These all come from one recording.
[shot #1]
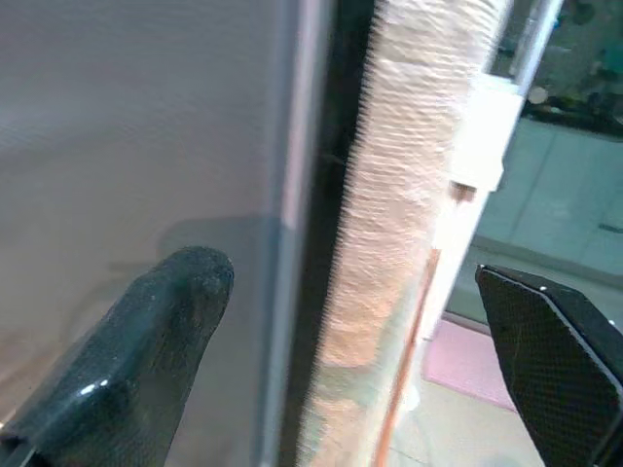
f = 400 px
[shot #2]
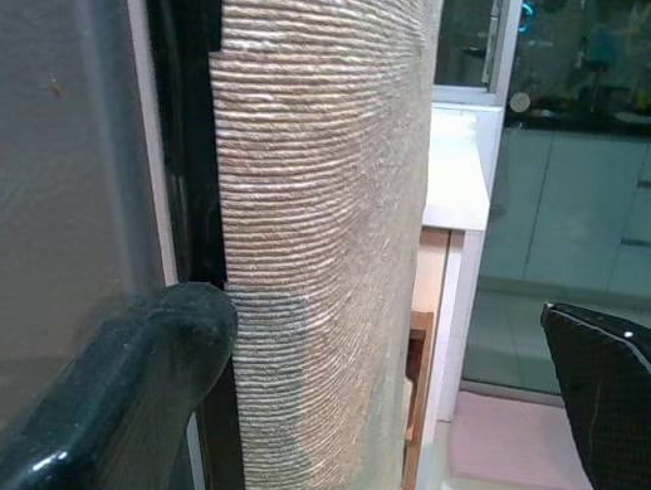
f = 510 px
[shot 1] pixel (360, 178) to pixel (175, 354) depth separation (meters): 0.022
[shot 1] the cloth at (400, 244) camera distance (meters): 0.104
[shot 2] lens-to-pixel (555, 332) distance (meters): 0.096
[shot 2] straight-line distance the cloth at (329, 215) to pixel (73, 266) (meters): 0.051
